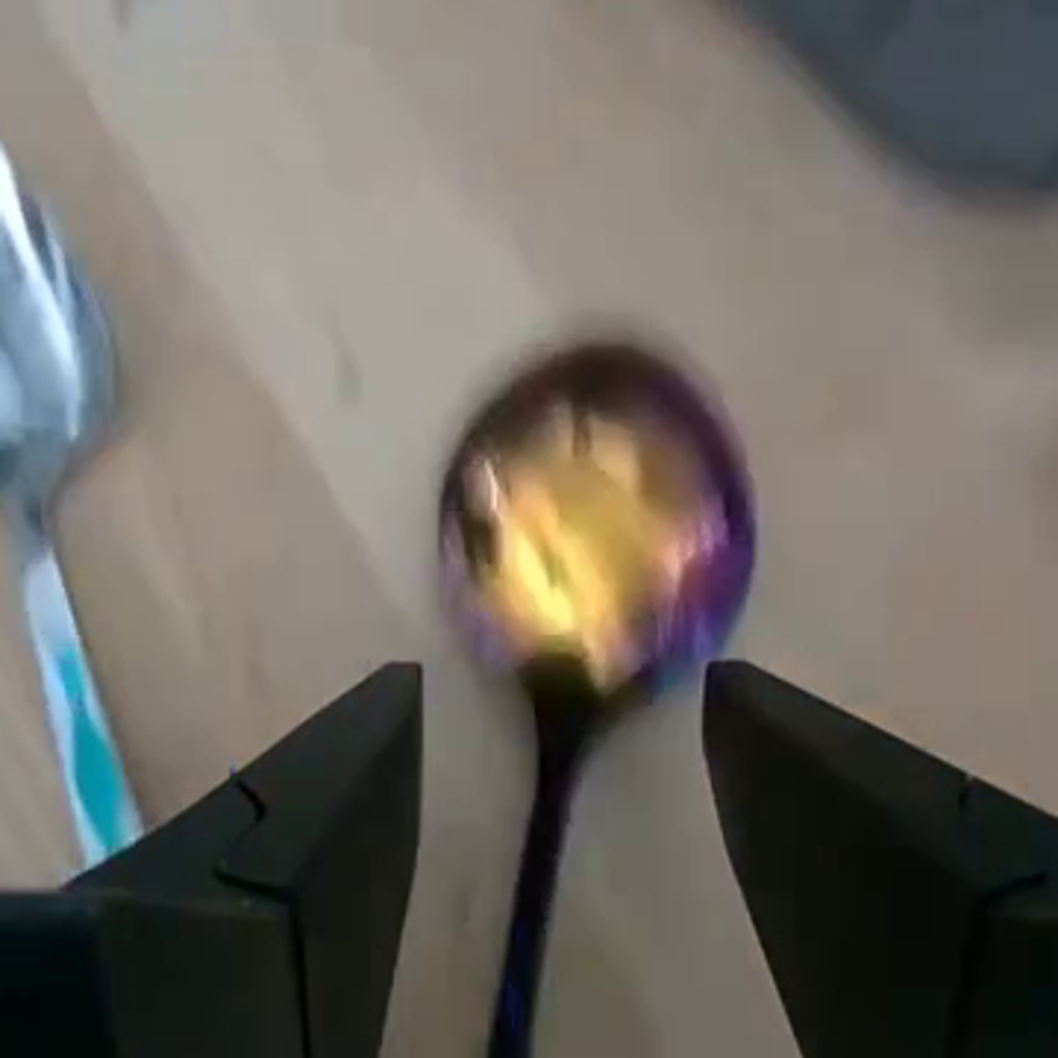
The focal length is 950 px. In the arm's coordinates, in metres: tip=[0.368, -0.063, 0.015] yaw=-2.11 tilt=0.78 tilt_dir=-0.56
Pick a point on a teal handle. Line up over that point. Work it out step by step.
Teal handle: at (80, 706)
Spot straight below the gripper: (553, 714)
Error right in the picture: about -0.059 m
Error up in the picture: about 0.001 m
Picture right, in the arm's axes = (cos(yaw), sin(yaw)) = (cos(-2.11), sin(-2.11)) = (-0.513, -0.858)
Picture up, in the arm's axes = (-sin(yaw), cos(yaw)) = (0.858, -0.513)
Move = error right * picture right + error up * picture up = -0.059 * (-0.513, -0.858) + 0.001 * (0.858, -0.513) = (0.031, 0.050) m
Goal = tip + move = (0.368, -0.063) + (0.031, 0.050) = (0.399, -0.013) m
Length of the move = sqrt(0.031^2 + 0.050^2) = 0.059 m
Lined up to begin with (within 0.02 m)? 0.059 >= 0.02, so no
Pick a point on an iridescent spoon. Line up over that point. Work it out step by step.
Iridescent spoon: at (598, 559)
Spot straight below the gripper: (553, 714)
Error right in the picture: about 0.006 m
Error up in the picture: about 0.019 m
Picture right, in the arm's axes = (cos(yaw), sin(yaw)) = (cos(-2.11), sin(-2.11)) = (-0.513, -0.858)
Picture up, in the arm's axes = (-sin(yaw), cos(yaw)) = (0.858, -0.513)
Move = error right * picture right + error up * picture up = 0.006 * (-0.513, -0.858) + 0.019 * (0.858, -0.513) = (0.013, -0.015) m
Goal = tip + move = (0.368, -0.063) + (0.013, -0.015) = (0.381, -0.078) m
Length of the move = sqrt(0.013^2 + (-0.015)^2) = 0.01985 m
Lined up to begin with (within 0.02 m)? 0.01985 < 0.02, so yes
